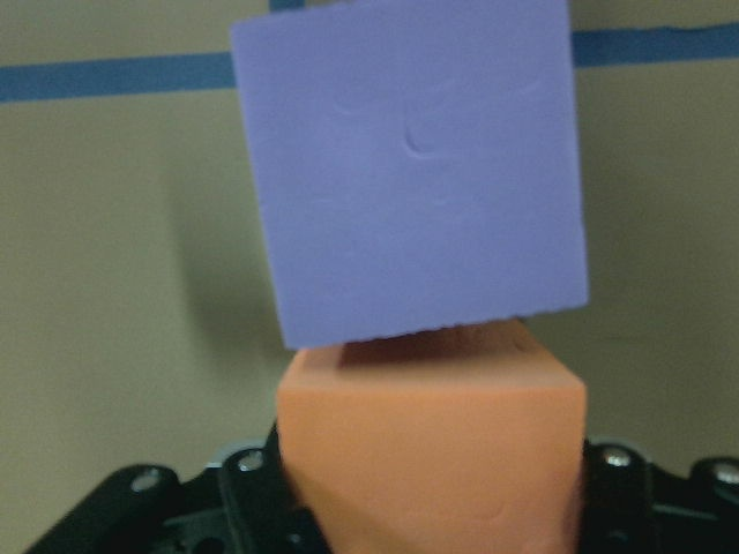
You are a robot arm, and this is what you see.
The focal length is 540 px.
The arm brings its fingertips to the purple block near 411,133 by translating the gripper 0 centimetres to the left, 8 centimetres up and 5 centimetres back.
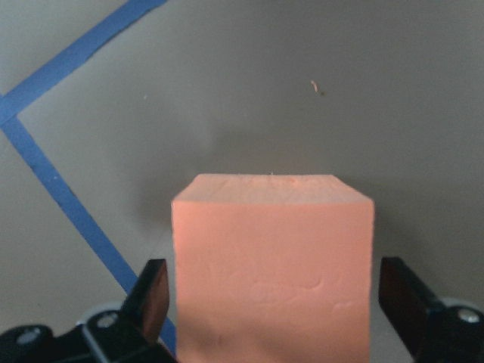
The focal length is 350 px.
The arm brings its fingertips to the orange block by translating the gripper 0 centimetres to the left, 3 centimetres up and 5 centimetres back.
